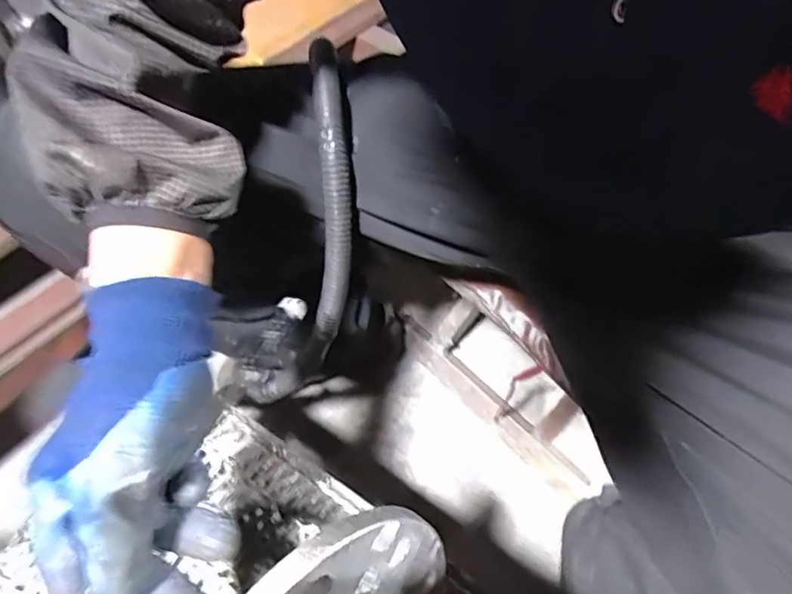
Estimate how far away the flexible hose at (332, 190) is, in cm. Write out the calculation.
Endpoints: (326, 39), (332, 341)
Physical size ≈ 22.8 cm
Size in pixels = √((332 − 326)² + (341 − 39)²) = 302 px
Focal length ≈ 530 px
Depth = focal length × physical size / size in pixels = 530 × 22.8 / 302 = 40.0 cm
